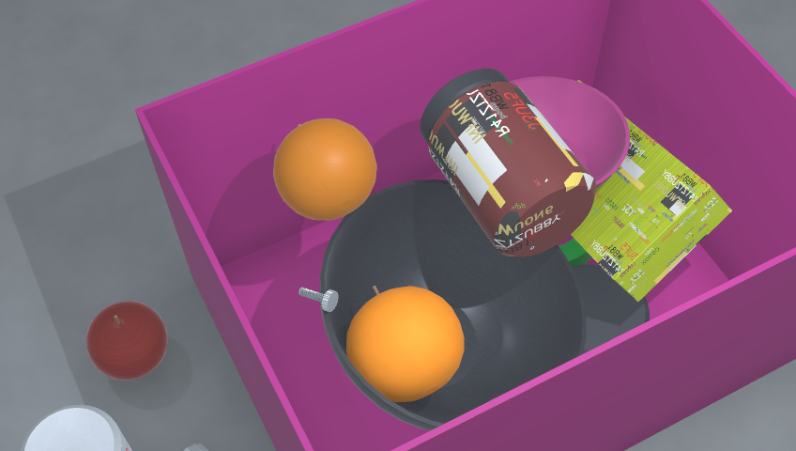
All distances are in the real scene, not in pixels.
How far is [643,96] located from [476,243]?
0.671 ft

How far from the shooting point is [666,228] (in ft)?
2.435

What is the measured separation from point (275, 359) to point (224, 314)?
0.457 ft

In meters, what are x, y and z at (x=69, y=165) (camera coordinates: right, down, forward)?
(-0.299, -0.054, 0.963)

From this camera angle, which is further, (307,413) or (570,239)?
(570,239)

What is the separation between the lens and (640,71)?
87.8 centimetres

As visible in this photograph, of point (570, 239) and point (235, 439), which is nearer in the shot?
point (235, 439)

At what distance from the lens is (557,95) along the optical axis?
2.762 feet

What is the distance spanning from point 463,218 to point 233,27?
38.0 centimetres

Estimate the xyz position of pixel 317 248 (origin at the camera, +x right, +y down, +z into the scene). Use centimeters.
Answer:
(-6.9, 2.0, 90.7)

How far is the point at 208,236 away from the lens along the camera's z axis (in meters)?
0.857

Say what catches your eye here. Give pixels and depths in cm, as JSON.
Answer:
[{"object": "bolt", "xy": [324, 298], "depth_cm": 69.6}]

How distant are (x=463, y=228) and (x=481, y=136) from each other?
129 mm

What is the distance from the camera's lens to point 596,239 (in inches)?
30.68

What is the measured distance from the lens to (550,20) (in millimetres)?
856

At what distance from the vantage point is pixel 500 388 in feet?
2.546

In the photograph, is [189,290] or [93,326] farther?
[189,290]

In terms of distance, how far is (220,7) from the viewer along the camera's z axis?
3.515 feet
